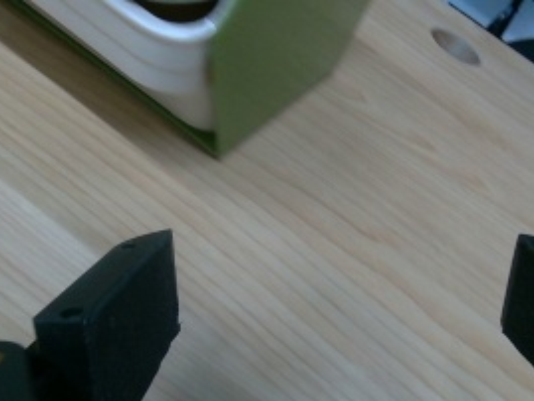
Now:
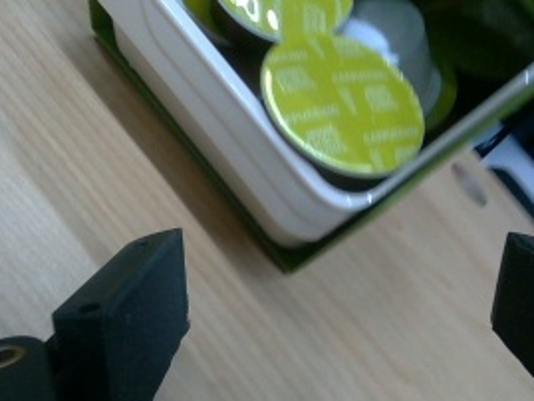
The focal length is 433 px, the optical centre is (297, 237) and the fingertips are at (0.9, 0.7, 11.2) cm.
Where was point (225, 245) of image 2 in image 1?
[140, 140]
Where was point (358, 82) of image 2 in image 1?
out of view
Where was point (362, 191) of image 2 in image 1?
[202, 18]
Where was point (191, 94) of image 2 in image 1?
out of view
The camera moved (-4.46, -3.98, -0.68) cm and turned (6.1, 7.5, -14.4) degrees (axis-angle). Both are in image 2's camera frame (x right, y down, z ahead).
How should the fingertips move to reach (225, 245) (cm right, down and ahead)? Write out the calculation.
In image 1: (140, 140)
Lens distortion: small
Without the rotation = (140, 140) rotated by (-6.1, -7.5, 14.4) degrees = (102, 139)
Parallax in x = 102 − 225 = -123 px
Pixels from centre = 102 − 297 = -195 px
Depth = (focal length × move right − pixels from centre × move ahead) ÷ parallax = (433 × (-4.46) − (-195) × (-0.68)) ÷ (-123) = (-1931.18 − 132.6) ÷ (-123) = -2063.78 ÷ (-123) = 16.8 cm
Right of the camera = (x − centre x) × depth ÷ focal length = (225 − 297) × 16.8 ÷ 433 = -2.8 cm
Down from the camera = (y − centre y) × depth ÷ focal length = (245 − 237) × 16.8 ÷ 433 = 0.3 cm
From the fingertips = (right, down, depth) − fingertips = (-2.8, 0.3, 16.8) − (0.9, 0.7, 11.2) = (-3.7, -0.4, 5.6) cm
Would the fingertips close on that exact spot? no
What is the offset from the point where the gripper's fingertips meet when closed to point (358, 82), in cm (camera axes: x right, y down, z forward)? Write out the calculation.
In image 1: out of view, so can't triangulate
Depth ≈ 13.0 cm
Right of the camera = (x − centre x) × depth ÷ focal length = (358 − 297) × 13.0 ÷ 433 = 1.8 cm
Down from the camera = (y − centre y) × depth ÷ focal length = (82 − 237) × 13.0 ÷ 433 = -4.7 cm
From the fingertips = (right, down, depth) − fingertips = (1.8, -4.7, 13.0) − (0.9, 0.7, 11.2) = (0.9, -5.4, 1.8) cm
Would the fingertips close on that exact spot? no
